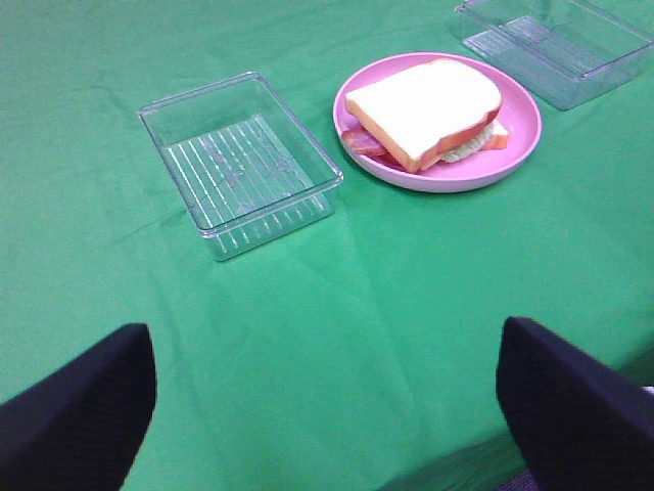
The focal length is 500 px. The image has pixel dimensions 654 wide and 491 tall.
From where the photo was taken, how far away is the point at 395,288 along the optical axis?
418 millimetres

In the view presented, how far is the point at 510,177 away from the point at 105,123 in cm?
43.9

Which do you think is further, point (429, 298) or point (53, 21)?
point (53, 21)

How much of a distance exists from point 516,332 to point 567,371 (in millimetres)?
19

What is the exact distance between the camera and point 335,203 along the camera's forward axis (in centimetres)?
46.9

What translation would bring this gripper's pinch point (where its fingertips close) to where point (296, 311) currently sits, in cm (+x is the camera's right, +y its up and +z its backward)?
(-2.3, -3.9, -28.5)

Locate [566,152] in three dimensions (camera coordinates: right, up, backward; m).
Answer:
(0.248, 0.072, -0.521)

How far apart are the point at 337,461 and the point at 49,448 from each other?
0.288 m

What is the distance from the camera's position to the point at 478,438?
0.345 metres

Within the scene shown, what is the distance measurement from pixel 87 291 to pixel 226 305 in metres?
0.118

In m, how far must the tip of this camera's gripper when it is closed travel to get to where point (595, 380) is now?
0.057

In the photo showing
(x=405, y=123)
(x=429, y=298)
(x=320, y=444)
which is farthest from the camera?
(x=405, y=123)

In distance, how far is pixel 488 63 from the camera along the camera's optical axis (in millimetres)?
632

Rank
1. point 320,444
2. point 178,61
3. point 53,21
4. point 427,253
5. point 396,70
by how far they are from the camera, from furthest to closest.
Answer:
point 53,21
point 178,61
point 396,70
point 427,253
point 320,444

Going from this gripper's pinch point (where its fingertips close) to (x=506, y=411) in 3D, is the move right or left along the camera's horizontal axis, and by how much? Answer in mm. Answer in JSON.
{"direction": "right", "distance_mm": 42}

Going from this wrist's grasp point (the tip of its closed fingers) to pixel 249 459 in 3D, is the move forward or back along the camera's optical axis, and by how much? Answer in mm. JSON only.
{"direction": "forward", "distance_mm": 214}

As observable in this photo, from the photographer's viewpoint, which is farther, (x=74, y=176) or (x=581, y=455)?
(x=74, y=176)

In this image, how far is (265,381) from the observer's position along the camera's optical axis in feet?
1.210

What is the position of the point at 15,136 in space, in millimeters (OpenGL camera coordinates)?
(-337, 94, -556)

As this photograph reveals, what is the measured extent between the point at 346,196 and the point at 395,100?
0.111 m

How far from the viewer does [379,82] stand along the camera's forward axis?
1.722 feet

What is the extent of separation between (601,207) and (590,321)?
0.130 meters

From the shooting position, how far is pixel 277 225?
455mm

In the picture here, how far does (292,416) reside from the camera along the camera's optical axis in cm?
35.2

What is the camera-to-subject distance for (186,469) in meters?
0.332

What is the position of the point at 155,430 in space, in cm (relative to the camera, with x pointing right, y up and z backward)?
(-11.6, -14.2, -34.8)

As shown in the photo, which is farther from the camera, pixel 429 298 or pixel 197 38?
pixel 197 38
